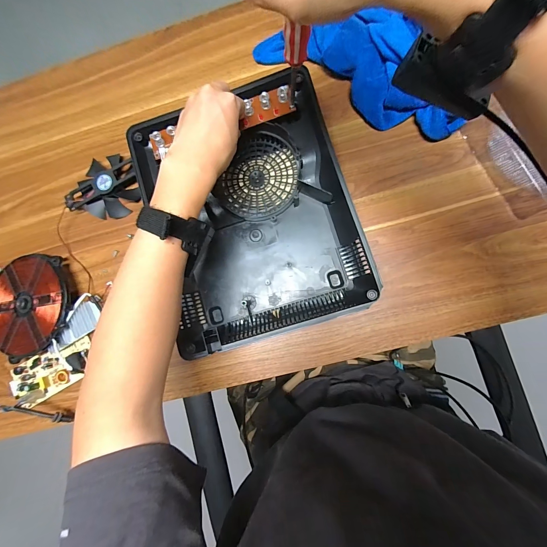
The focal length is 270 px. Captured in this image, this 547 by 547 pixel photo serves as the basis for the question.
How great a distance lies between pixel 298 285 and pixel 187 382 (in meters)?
0.223

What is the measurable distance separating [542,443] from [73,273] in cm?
80.2

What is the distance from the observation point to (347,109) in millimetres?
423

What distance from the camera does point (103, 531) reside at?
7.28 inches

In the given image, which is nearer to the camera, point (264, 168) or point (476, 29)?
point (476, 29)

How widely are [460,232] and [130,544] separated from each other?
0.483 metres

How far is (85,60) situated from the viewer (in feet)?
1.563

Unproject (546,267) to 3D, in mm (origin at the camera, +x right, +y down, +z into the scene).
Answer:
(373, -8, 375)

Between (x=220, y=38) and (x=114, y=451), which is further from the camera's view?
(x=220, y=38)

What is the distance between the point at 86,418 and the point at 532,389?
0.602 m

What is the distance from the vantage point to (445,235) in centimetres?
39.2

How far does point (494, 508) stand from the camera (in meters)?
0.200

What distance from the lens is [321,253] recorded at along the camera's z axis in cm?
39.0

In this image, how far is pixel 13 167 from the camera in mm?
471

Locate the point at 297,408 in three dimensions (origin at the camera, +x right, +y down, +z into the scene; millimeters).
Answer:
(45, 250, 503)

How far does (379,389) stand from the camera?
1.593ft

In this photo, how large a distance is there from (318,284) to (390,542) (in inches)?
10.26

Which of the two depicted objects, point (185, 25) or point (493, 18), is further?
point (185, 25)

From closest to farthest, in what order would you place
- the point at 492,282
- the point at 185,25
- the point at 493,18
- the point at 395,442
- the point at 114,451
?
the point at 493,18 < the point at 114,451 < the point at 395,442 < the point at 492,282 < the point at 185,25

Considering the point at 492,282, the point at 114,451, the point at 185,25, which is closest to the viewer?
the point at 114,451

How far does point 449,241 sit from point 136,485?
44.9 centimetres

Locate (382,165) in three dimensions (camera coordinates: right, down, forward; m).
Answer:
(0.161, -0.159, 0.406)

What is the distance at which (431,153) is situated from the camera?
0.405 metres
